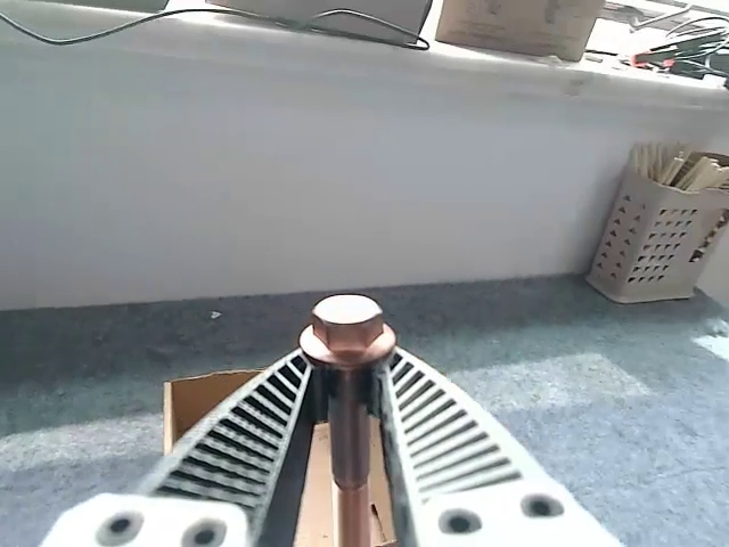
Range to the box seen at (188, 399)? Tell me briefly.
36.8 cm from the camera.

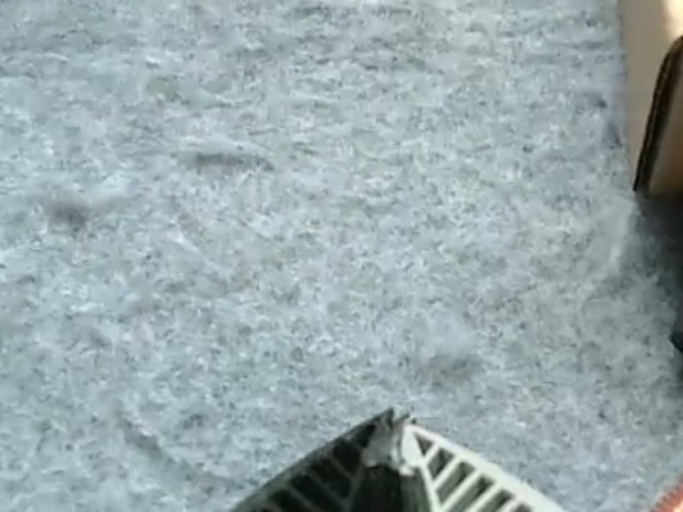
Range to the spot at pixel (260, 388)? Tell me briefly.
17.1 cm from the camera.

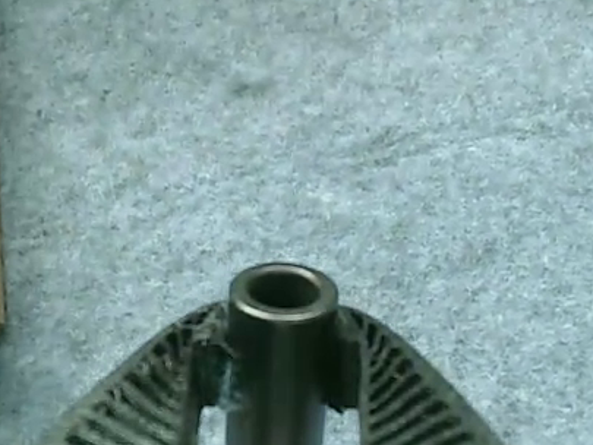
Range to the black sleeve seen at (277, 385)? Tell me briefly.
11.5 cm from the camera.

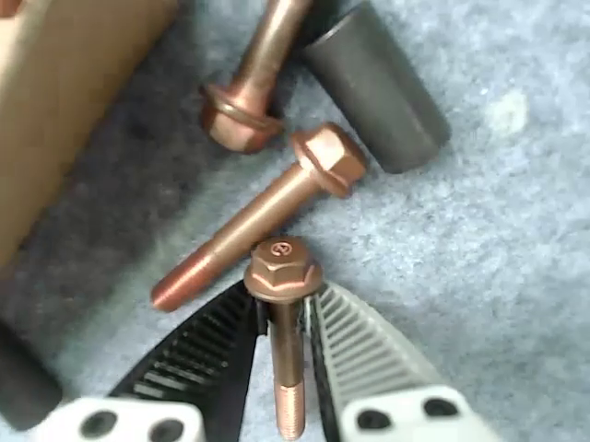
Range to the copper bolt seen at (284, 277)? Tell me briefly.
10.8 cm from the camera.

